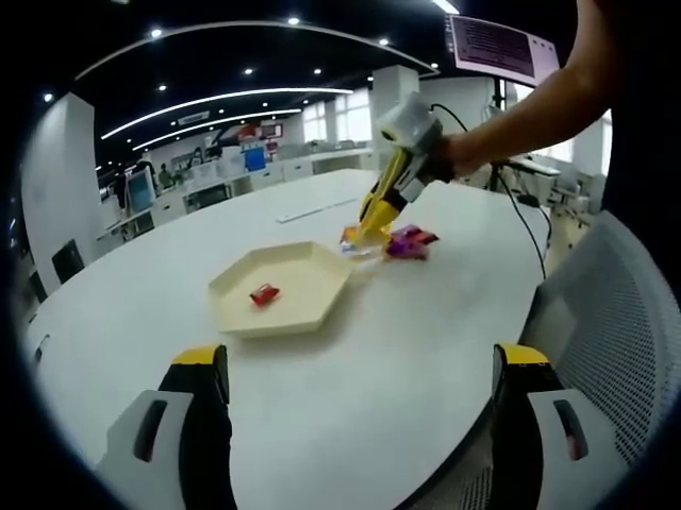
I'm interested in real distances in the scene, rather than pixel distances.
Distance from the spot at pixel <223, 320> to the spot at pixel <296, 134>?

7.018 m

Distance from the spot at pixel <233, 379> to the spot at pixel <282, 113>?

7.554 m

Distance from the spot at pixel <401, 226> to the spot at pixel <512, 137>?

0.321 m

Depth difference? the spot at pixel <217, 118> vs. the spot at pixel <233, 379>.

4.649 m

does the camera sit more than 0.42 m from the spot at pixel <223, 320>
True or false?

False

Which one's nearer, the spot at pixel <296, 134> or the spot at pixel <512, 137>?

The spot at pixel <512, 137>

